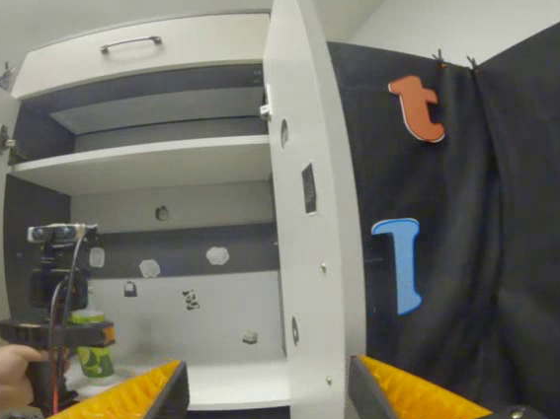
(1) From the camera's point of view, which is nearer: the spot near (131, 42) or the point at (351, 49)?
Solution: spot near (131, 42)
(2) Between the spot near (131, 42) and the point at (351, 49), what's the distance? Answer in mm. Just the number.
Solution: 787
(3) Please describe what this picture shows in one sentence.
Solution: The picture shows an open white cabinet with shelves and a few stickers inside, a hand holding a dark device with cables at the left, and a black curtain bearing a red letter and a blue letter-like shape at the right.
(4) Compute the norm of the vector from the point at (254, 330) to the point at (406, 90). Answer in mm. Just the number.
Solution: 987
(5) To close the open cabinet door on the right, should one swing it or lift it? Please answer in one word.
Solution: Swing
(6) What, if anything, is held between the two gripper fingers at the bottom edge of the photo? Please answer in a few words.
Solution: Nothing visible.
